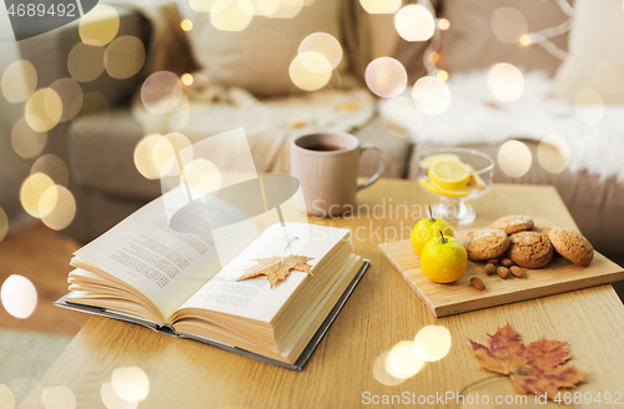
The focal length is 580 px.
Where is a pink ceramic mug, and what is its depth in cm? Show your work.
Position in the image: (330, 171)
Edges: (305, 211), (352, 135)
Size in pixels = √((352 − 305)² + (211 − 135)²) = 89 px
True size ≈ 10.5 cm
Depth = focal length × true size ÷ size in pixels = 580 × 10.5 ÷ 89 = 68.4 cm
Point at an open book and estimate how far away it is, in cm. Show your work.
Position in the image: (214, 286)
Edges: (74, 271), (348, 293)
Size in pixels = √((348 − 74)² + (293 − 271)²) = 275 px
True size ≈ 24.8 cm
Depth = focal length × true size ÷ size in pixels = 580 × 24.8 ÷ 275 = 52.3 cm
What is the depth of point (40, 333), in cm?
93.4
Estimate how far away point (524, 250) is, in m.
0.57
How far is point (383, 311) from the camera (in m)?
0.54
